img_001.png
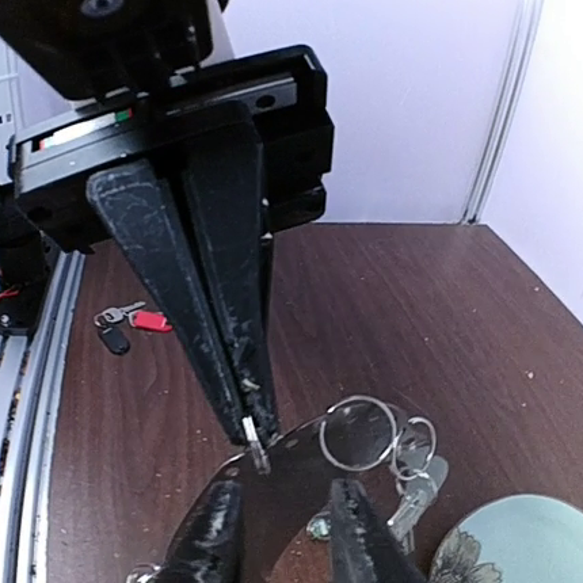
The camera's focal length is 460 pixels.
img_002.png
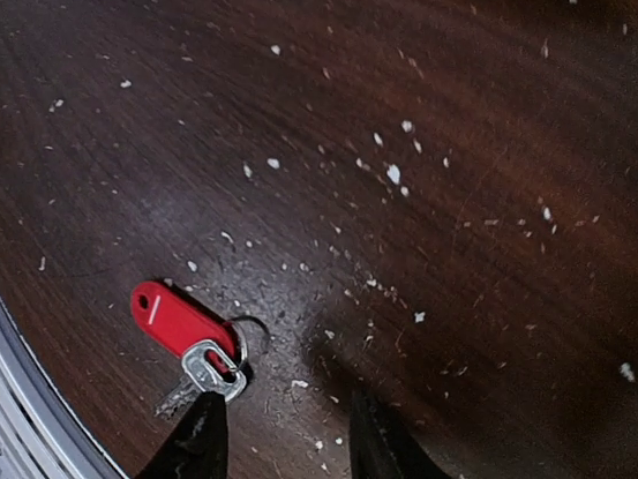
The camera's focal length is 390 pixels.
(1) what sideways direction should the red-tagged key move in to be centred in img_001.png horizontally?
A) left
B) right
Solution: B) right
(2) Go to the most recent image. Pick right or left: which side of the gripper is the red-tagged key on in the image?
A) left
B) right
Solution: A) left
